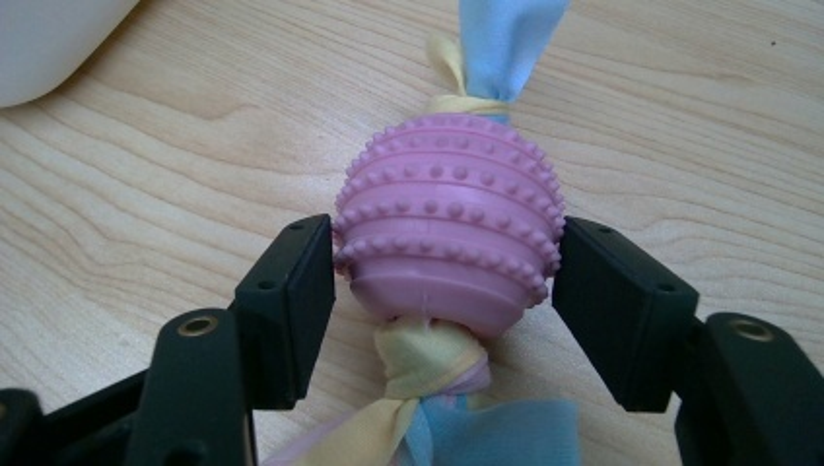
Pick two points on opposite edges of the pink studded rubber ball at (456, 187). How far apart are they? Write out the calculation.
Physical size ~ 4.1 cm
Opposite edges: (431, 316), (471, 114)
Size in pixels = sqrt((471 - 431)**2 + (316 - 114)**2) = 206 px
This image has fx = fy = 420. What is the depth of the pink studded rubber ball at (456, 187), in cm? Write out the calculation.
Depth = focal length * physical size / size in pixels = 420 * 4.1 / 206 = 8.4 cm
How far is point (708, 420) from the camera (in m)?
0.063
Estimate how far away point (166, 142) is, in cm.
15.3
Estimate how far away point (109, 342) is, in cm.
12.8
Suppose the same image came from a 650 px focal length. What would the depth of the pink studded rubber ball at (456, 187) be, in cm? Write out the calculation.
Depth = focal length * physical size / size in pixels = 650 * 4.1 / 206 = 12.9 cm
